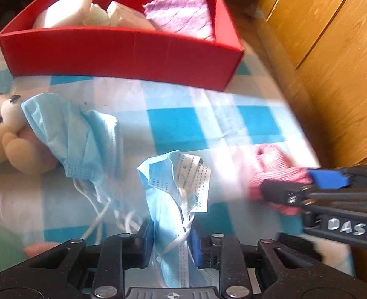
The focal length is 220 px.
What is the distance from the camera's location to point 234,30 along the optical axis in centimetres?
24.3

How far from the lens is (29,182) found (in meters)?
0.165

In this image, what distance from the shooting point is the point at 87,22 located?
0.735 ft

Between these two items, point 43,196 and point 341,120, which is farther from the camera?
point 341,120

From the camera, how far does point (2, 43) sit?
0.176m

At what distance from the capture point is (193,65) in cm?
24.1

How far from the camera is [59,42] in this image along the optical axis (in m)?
0.196

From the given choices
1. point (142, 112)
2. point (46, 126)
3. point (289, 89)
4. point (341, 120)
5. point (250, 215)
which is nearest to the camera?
point (46, 126)

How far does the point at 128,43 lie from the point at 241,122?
6.14 inches

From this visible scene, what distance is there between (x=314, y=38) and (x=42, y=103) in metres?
0.770

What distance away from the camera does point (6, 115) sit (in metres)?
0.137

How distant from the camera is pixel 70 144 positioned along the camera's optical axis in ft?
0.503

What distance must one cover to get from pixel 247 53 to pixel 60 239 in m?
0.372

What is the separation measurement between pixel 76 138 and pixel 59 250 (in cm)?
10.2

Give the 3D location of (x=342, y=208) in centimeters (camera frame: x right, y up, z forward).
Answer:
(8.7, -2.9, 9.6)

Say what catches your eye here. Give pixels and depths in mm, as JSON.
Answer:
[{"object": "purple cloth", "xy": [183, 16], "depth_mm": 316}, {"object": "red box", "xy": [120, 49], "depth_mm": 218}, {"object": "hat", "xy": [275, 165], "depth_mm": 186}, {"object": "crumpled blue face mask", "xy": [173, 182], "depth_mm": 136}]

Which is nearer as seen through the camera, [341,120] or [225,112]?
[225,112]

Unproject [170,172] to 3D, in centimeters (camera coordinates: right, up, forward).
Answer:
(-0.8, -1.4, 13.7)
